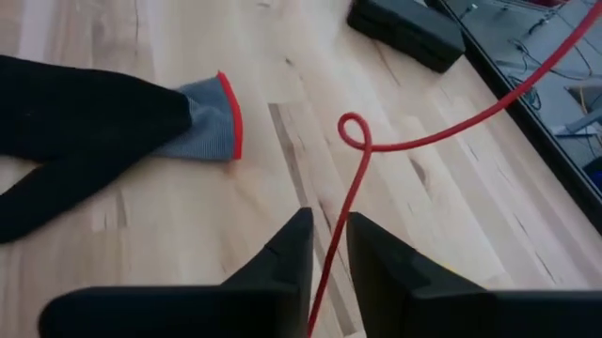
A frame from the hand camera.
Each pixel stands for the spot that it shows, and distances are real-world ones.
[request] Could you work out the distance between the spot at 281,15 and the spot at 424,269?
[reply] About 14.2 in.
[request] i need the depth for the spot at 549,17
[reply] About 120.3 in.
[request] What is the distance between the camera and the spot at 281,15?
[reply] About 14.0 in.
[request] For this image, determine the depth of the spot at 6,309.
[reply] About 5.7 in.
